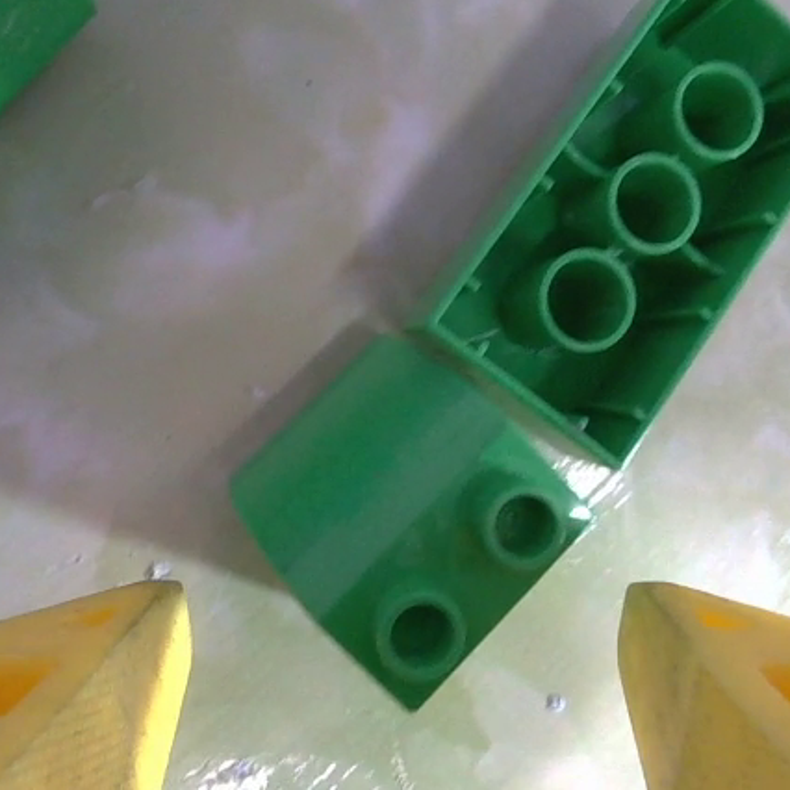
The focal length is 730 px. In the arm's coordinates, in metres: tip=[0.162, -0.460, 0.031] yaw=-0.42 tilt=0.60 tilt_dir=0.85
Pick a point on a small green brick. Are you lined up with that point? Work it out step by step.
Small green brick: at (395, 533)
Going straight down, the gripper lands at: (403, 572)
Error right in the picture ≈ -0.003 m
Error up in the picture ≈ 0.007 m
Picture right, in the arm's axes = (cos(yaw), sin(yaw)) = (cos(-0.42), sin(-0.42)) = (0.913, -0.408)
Picture up, in the arm's axes = (-sin(yaw), cos(yaw)) = (0.408, 0.913)
Move = error right × picture right + error up × picture up = -0.003 × (0.913, -0.408) + 0.007 × (0.408, 0.913) = (0.000, 0.008) m
Target = tip + move = (0.162, -0.460) + (0.000, 0.008) = (0.162, -0.452) m
Length of the move = √(0.000² + 0.008²) = 0.008 m
Lined up (within 0.02 m)? 0.008 < 0.02, so yes
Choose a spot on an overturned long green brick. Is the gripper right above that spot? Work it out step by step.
Overturned long green brick: at (646, 206)
Going straight down, the gripper lands at: (403, 572)
Error right in the picture ≈ 0.034 m
Error up in the picture ≈ 0.050 m
Picture right, in the arm's axes = (cos(yaw), sin(yaw)) = (cos(-0.42), sin(-0.42)) = (0.913, -0.408)
Picture up, in the arm's axes = (-sin(yaw), cos(yaw)) = (0.408, 0.913)
Move = error right × picture right + error up × picture up = 0.034 × (0.913, -0.408) + 0.050 × (0.408, 0.913) = (0.051, 0.032) m
Target = tip + move = (0.162, -0.460) + (0.051, 0.032) = (0.213, -0.428) m
Length of the move = √(0.051² + 0.032²) = 0.060 m
Lined up (within 0.02 m)? 0.060 ≥ 0.02, so no
